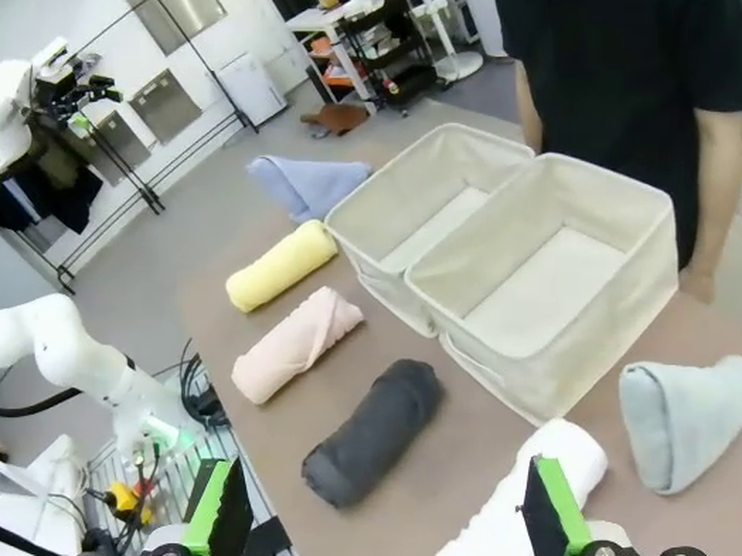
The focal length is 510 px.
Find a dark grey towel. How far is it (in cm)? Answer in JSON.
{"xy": [349, 464], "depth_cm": 59.1}
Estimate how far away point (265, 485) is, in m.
0.707
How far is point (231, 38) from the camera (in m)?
3.611
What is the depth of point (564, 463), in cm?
47.1
